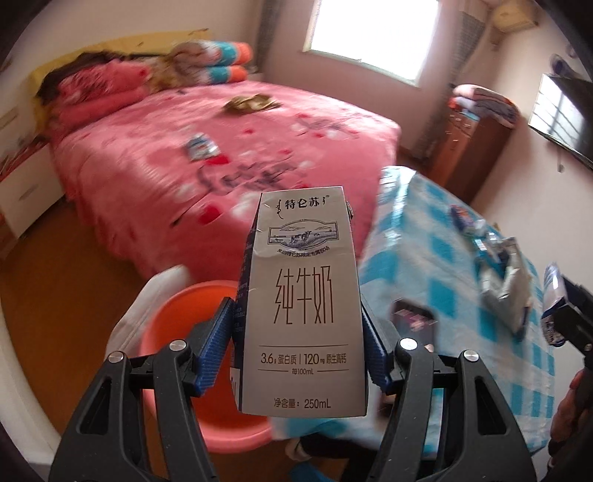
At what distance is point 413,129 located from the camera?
2.17 m

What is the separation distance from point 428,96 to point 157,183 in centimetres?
275.4

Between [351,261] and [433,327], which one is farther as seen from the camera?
[433,327]

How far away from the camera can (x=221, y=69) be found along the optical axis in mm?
1423

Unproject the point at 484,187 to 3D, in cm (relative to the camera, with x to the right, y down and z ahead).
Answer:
(148.2, -42.6, 124.9)

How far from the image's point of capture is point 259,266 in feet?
0.37

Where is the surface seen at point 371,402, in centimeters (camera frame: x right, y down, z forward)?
(7.1, 14.4, 15.8)

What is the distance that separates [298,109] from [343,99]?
67.24 inches

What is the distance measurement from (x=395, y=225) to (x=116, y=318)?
0.98m

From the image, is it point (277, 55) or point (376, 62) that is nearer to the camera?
point (376, 62)

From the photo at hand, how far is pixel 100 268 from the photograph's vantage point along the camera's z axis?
0.77m

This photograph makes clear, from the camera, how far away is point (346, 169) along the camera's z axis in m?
0.66

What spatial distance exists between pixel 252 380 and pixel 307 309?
4.1cm

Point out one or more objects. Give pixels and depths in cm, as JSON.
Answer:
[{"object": "grey milk carton", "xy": [301, 296], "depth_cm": 10.2}, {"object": "blue checked cloth", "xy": [437, 236], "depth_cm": 35.1}, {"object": "brownish crumpled wrapper", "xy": [252, 103], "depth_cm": 95.8}, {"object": "small blue-white packet", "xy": [201, 147], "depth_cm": 61.2}, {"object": "dark phone-like slab", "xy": [412, 319], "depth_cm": 22.0}, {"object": "orange basin", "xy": [175, 326], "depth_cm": 27.5}]

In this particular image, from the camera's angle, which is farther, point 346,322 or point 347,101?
point 347,101

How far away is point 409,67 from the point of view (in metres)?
1.77

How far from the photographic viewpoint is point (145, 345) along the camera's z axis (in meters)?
0.21

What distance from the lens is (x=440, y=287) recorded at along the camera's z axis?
10.71 inches
